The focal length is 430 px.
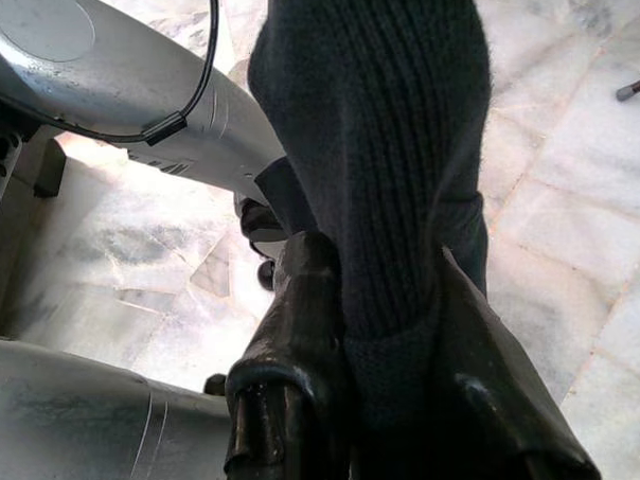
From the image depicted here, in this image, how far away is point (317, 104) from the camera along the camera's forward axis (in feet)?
0.227

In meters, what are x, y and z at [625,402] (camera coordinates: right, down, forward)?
(0.488, 0.259, 0.680)

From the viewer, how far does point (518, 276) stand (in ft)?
2.597

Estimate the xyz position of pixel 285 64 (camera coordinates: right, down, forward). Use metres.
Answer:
(-0.006, -0.029, 0.069)

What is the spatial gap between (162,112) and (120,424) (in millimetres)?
198

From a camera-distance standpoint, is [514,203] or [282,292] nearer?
[282,292]

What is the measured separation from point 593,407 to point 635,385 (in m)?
0.076

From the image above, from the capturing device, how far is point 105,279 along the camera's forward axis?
0.926m

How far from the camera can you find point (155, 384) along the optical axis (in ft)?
0.964

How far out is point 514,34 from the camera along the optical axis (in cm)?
99.7

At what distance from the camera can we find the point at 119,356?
86.1 cm

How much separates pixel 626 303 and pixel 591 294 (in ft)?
0.178

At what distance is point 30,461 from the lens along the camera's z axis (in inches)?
8.63

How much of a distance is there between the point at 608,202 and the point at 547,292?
0.219 metres

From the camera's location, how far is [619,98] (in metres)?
0.883

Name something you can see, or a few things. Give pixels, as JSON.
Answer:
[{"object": "black garment", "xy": [387, 198]}]

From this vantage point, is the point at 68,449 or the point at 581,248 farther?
the point at 581,248

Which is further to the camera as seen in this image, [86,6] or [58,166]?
[58,166]
